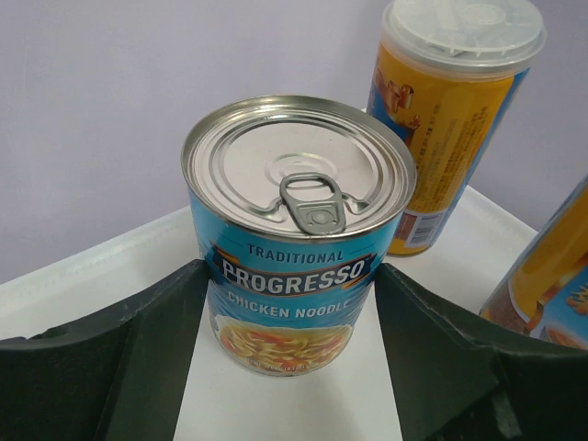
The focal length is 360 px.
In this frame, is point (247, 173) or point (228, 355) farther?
point (228, 355)

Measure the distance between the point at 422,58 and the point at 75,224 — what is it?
355mm

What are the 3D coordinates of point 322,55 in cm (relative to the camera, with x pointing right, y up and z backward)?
(3.2, 21.0, -43.8)

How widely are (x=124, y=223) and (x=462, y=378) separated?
39.8cm

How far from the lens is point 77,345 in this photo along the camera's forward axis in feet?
0.207

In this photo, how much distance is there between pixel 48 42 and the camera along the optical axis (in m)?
0.256

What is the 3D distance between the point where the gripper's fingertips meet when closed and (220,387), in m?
0.072

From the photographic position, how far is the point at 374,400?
0.175 m

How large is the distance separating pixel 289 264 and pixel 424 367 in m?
0.048

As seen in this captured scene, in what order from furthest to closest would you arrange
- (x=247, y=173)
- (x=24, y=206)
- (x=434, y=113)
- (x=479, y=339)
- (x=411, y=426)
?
(x=24, y=206) > (x=434, y=113) > (x=247, y=173) > (x=411, y=426) > (x=479, y=339)

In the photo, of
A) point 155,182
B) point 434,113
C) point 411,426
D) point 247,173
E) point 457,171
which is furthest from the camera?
point 155,182

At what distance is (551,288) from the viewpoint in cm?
14.3

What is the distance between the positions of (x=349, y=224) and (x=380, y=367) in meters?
0.108

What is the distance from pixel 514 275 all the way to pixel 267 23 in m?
0.329

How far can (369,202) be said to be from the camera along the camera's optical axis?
4.76 inches

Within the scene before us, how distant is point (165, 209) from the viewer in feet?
1.392

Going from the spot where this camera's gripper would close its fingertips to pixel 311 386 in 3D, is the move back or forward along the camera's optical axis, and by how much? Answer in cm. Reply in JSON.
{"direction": "forward", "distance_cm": 2.7}

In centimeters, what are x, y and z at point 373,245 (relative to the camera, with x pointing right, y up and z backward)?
(2.6, -0.7, -12.0)

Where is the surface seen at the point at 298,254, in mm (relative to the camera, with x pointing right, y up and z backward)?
(1, -9, -110)

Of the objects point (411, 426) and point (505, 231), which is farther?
point (505, 231)

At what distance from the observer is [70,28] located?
25.9 cm

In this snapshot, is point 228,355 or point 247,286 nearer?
point 247,286

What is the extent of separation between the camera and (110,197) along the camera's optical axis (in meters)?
0.367

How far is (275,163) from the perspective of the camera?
13.1 cm

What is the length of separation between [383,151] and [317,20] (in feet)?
1.086

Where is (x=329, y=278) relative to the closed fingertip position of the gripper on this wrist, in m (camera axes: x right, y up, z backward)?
(0.015, 0.000, 0.027)

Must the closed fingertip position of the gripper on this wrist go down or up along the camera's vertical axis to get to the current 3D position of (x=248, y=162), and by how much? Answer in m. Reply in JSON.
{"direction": "up", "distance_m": 0.041}
